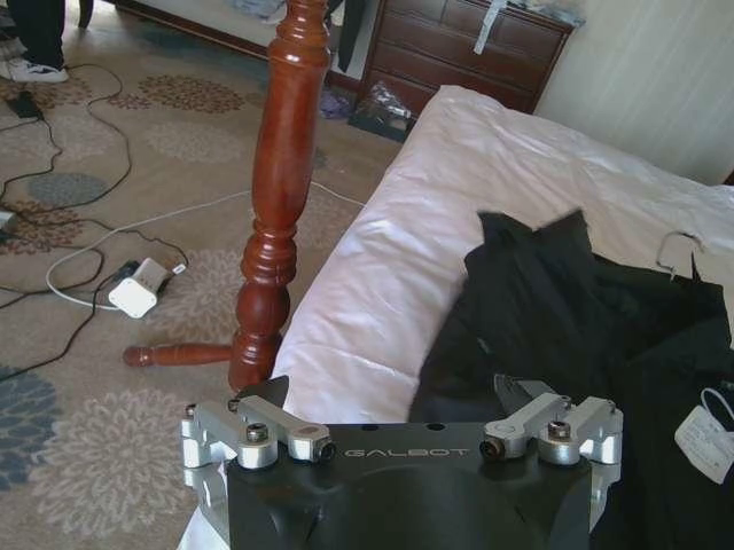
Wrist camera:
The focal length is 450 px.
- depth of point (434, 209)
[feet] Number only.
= 2.7
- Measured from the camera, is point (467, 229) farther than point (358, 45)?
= nope
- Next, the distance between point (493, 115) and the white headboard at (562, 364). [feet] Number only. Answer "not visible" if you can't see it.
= not visible
